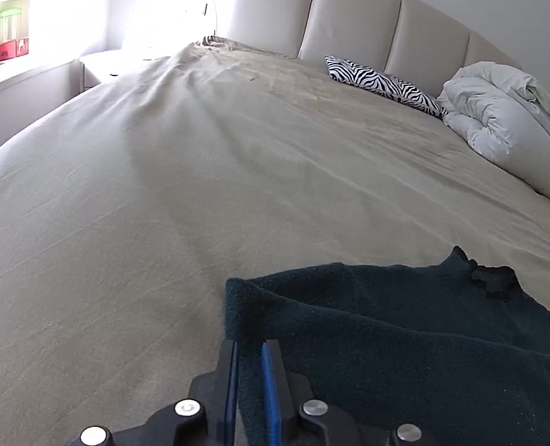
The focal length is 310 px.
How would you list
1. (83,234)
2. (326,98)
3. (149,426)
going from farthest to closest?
(326,98) → (83,234) → (149,426)

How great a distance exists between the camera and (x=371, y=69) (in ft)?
4.338

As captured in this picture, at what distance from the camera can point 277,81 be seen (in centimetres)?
90.8

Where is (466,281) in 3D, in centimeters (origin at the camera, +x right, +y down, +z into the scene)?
(19.9, 5.2, 27.0)

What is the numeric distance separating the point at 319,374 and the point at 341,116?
69.3 cm

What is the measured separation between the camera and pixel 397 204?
39.3cm

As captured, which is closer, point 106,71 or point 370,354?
point 370,354

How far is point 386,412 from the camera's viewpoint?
144 mm

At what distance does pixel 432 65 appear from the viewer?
4.538 ft

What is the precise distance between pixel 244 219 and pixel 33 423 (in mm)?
229

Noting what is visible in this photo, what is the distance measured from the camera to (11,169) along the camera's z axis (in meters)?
0.252

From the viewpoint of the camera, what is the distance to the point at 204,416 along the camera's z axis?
0.067 meters

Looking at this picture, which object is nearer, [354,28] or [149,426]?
[149,426]

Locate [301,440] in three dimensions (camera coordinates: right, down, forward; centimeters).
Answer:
(0.8, 5.4, 6.4)

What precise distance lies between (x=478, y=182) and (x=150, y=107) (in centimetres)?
75.3

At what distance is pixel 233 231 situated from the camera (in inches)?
10.20

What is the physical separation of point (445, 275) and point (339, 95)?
2.963 ft

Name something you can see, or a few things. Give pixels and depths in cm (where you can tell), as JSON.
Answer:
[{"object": "padded headboard", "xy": [351, 10], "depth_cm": 129.4}, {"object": "sweater", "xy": [422, 337], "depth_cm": 19.2}, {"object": "zebra-print pillow", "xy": [384, 86], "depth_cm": 126.6}, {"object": "beige bed sheet", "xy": [145, 221], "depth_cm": 24.1}, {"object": "white rolled duvet", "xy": [507, 121]}]
